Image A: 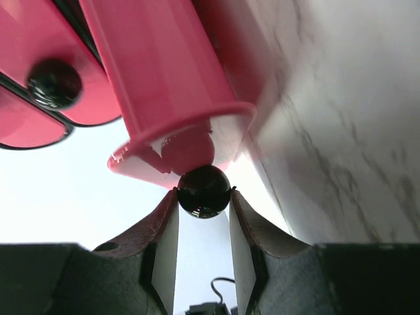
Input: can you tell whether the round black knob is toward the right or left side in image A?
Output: Left
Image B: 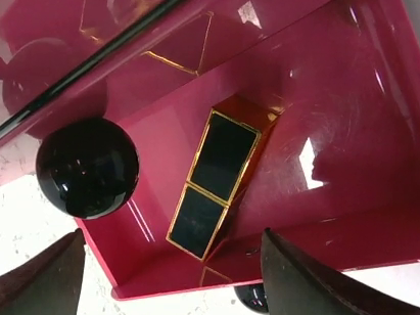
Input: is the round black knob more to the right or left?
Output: Left
